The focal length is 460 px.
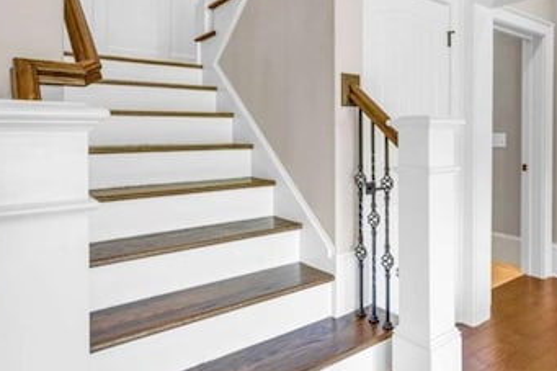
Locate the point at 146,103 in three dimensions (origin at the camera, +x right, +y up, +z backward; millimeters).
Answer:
(-730, 479, -2699)

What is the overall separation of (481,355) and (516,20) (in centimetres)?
231

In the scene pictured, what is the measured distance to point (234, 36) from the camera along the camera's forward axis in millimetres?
2725

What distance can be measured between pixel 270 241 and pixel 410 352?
0.77m

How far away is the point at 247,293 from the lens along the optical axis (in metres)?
1.88

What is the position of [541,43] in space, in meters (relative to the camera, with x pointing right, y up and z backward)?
(2.14, 1.15, -3.34)

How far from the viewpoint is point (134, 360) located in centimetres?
162

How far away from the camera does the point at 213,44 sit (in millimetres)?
2981

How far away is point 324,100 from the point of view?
1999mm

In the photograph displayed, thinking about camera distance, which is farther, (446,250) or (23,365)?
(446,250)

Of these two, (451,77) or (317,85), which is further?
(451,77)

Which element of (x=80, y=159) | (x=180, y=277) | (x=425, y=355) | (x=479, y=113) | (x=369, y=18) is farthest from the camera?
(x=479, y=113)

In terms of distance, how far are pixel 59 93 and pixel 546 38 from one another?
3433mm

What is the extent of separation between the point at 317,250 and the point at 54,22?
4.41ft

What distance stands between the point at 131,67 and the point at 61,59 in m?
1.26

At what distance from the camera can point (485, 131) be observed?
2.74 metres

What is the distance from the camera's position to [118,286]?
182cm

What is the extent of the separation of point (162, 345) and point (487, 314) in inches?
85.5

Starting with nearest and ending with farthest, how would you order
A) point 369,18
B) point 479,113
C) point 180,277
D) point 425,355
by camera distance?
point 425,355 → point 180,277 → point 369,18 → point 479,113

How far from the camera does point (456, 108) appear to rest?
8.93 feet

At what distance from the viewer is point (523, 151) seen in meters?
3.58

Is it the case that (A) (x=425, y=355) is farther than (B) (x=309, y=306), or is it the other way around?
(B) (x=309, y=306)

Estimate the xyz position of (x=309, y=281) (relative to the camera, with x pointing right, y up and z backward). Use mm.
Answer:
(145, -393, -1969)
